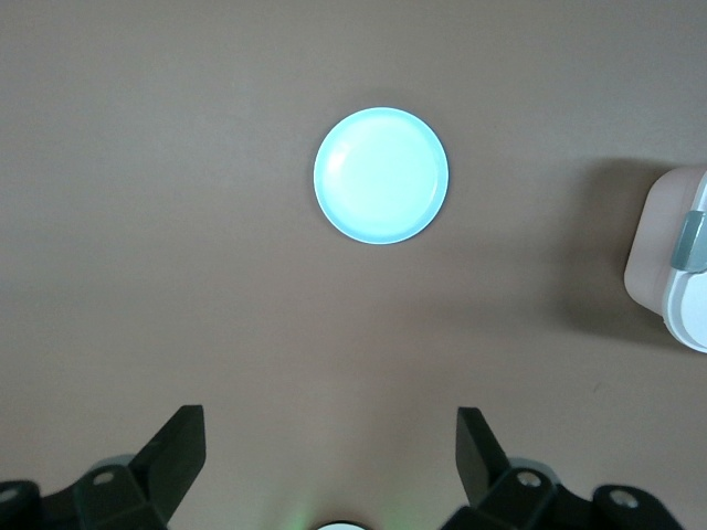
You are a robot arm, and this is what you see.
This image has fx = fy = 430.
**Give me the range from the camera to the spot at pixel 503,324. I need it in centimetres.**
63.9

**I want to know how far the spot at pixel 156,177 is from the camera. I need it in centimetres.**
62.2

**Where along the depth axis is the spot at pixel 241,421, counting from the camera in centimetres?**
68.7

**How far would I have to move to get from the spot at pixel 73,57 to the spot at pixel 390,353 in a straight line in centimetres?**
62.3

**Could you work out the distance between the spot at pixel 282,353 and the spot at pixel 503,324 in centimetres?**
33.9

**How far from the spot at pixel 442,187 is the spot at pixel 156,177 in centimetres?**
41.3

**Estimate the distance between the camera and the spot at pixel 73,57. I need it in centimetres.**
59.7

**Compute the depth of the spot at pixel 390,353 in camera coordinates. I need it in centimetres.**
65.5

